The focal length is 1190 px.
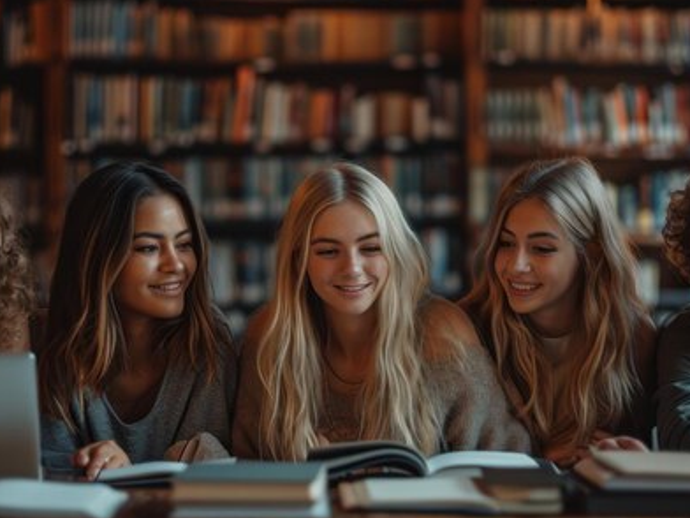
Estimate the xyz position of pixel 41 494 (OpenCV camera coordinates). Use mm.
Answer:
(-384, 297, 1507)

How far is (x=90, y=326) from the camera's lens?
2479 millimetres

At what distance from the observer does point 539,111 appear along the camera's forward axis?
532cm

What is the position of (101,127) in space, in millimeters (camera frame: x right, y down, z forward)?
(-1079, -580, 5256)

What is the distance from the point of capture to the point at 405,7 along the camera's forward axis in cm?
550

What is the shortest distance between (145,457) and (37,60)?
3.27 meters

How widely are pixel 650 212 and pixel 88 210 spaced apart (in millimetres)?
3452

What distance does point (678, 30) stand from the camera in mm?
5451

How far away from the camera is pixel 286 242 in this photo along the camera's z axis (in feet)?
8.11

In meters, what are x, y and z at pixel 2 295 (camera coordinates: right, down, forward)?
(-0.76, 0.08, 2.65)

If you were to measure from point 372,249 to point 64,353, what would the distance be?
672 mm

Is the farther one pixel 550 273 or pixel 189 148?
pixel 189 148

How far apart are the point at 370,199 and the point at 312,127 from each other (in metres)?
2.92

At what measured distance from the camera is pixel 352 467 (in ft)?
5.66

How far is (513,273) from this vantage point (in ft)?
8.10

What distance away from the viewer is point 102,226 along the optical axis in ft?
8.16

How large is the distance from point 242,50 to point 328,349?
122 inches

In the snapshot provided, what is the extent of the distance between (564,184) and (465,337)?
0.40 meters

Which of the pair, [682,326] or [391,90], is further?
[391,90]

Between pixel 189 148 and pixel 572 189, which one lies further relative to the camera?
pixel 189 148

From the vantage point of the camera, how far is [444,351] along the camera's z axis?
241 cm
